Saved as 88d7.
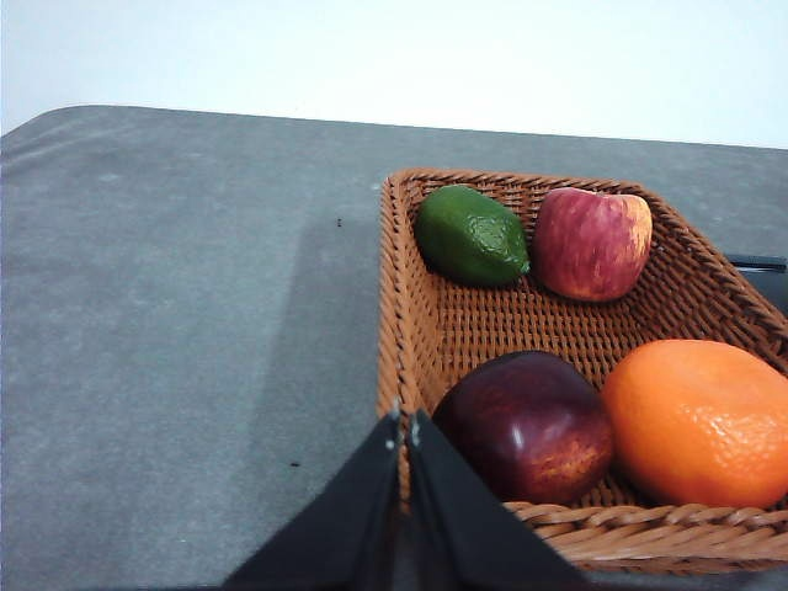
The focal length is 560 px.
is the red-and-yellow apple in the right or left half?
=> right
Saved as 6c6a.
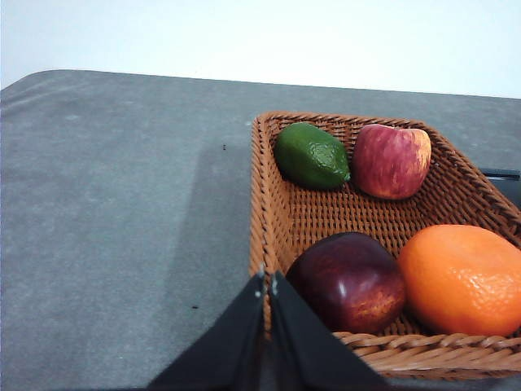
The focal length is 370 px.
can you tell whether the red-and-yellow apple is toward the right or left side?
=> right
